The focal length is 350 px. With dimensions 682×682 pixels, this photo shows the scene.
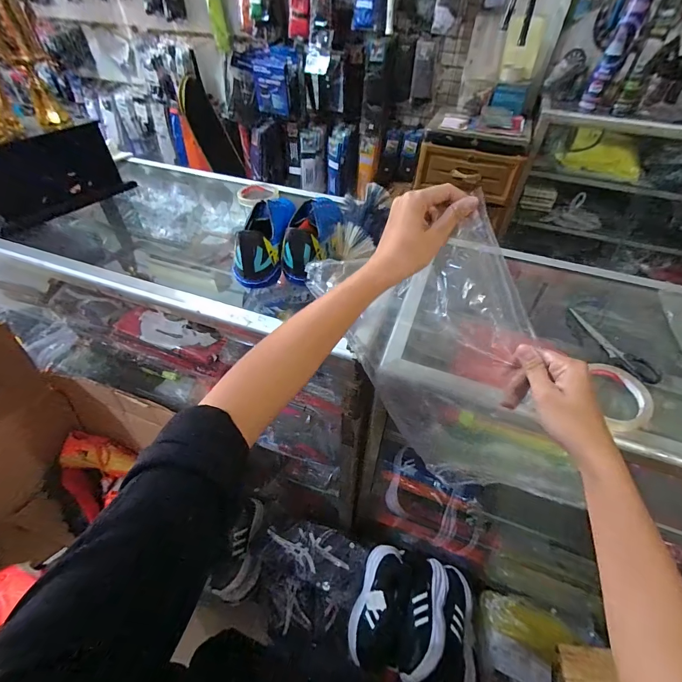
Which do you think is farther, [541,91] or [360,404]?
[541,91]

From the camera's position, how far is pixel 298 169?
7.180ft

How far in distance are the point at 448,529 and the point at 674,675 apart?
882mm

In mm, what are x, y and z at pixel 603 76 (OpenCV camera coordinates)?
(957, -965, 1279)

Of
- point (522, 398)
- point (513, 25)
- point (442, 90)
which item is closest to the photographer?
point (522, 398)

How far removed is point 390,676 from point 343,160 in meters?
2.119

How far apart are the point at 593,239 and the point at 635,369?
1.496 m

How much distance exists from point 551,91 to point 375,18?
839 mm

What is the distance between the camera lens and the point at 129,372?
110.9 cm

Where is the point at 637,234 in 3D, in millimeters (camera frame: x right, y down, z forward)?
(1333, -482, 1578)

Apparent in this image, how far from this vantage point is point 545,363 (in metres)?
0.332

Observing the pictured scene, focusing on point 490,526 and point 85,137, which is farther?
point 490,526

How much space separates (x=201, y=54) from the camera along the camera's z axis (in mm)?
1924

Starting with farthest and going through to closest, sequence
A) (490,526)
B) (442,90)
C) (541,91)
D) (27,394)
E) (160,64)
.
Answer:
1. (160,64)
2. (442,90)
3. (541,91)
4. (490,526)
5. (27,394)

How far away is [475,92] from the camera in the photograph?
5.163ft

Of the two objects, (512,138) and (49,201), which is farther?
(512,138)

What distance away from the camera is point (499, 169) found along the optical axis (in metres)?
1.477

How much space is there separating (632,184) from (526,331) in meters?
1.712

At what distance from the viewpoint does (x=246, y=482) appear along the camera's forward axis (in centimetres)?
112.8

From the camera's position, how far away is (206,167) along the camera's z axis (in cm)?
233.4

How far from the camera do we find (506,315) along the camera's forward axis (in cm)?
35.1

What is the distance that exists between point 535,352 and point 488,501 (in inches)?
37.67

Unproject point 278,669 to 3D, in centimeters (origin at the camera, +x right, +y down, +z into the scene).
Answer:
(-16.2, 85.7, 91.3)
